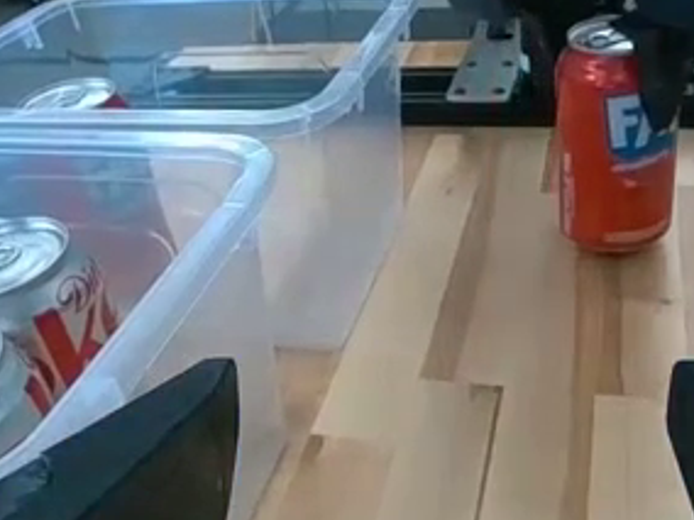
How wide does the hand have to open to take the red can at (x=619, y=147), in m?
Answer: 0.059 m
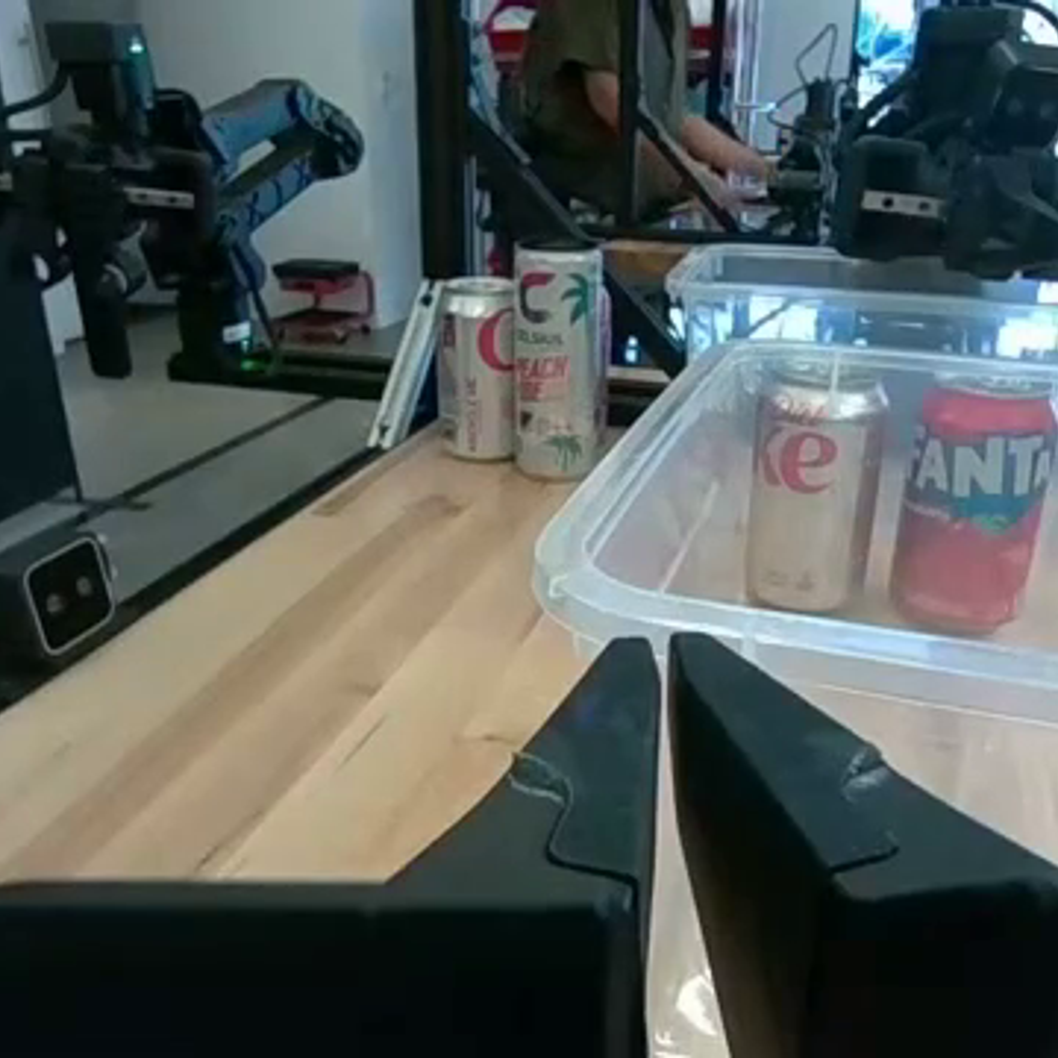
How wide does the hand have to open to take the soda can at (x=565, y=312), in m?
Answer: 0.061 m
